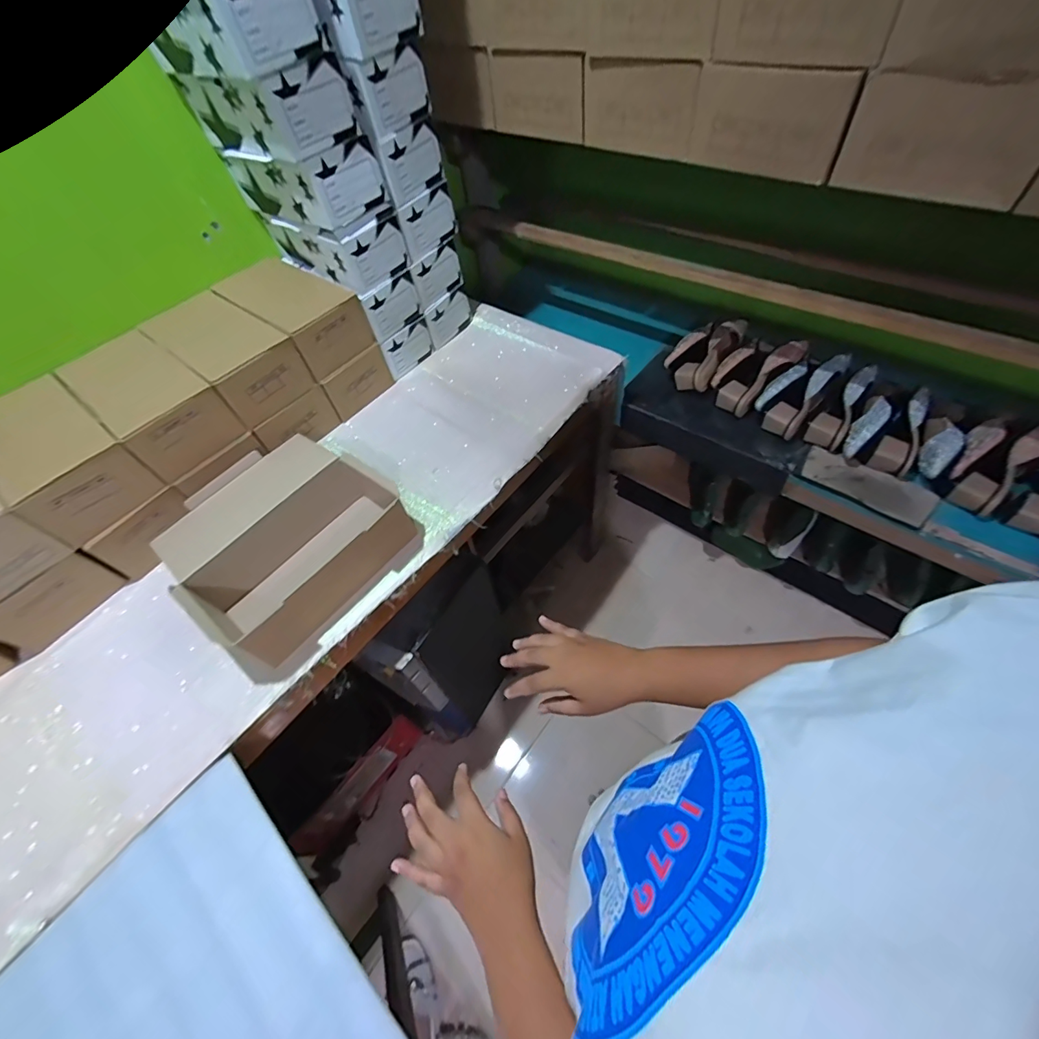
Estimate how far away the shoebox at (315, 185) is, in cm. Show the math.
Edges: (244, 199), (383, 179)
Physical size ≈ 23.1 cm
Size in pixels = √((383 − 244)² + (199 − 179)²) = 140 px
Focal length ≈ 450 px
Depth = focal length × physical size / size in pixels = 450 × 23.1 / 140 = 74.2 cm
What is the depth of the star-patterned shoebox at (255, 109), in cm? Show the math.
Edges: (200, 124), (352, 99)
Physical size ≈ 22.7 cm
Size in pixels = √((352 − 200)² + (124 − 99)²) = 154 px
Depth = focal length × physical size / size in pixels = 450 × 22.7 / 154 = 66.3 cm
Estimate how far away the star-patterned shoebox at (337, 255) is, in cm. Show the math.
Edges: (282, 253), (405, 247)
Physical size ≈ 22.7 cm
Size in pixels = √((405 − 282)² + (253 − 247)²) = 123 px
Depth = focal length × physical size / size in pixels = 450 × 22.7 / 123 = 83.0 cm
